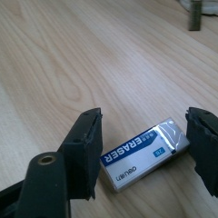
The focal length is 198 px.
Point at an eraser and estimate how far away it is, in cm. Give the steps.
Location: (144, 154)
Endpoints: (107, 175), (182, 130)
Size in pixels = sqrt((182 - 107)^2 + (175 - 130)^2) = 87 px
True size: about 3.8 cm
Depth = focal length * true size / size in pixels = 198 * 3.8 / 87 = 8.6 cm
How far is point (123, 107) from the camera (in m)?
0.121
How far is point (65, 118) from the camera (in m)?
0.117
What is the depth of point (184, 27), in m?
0.160
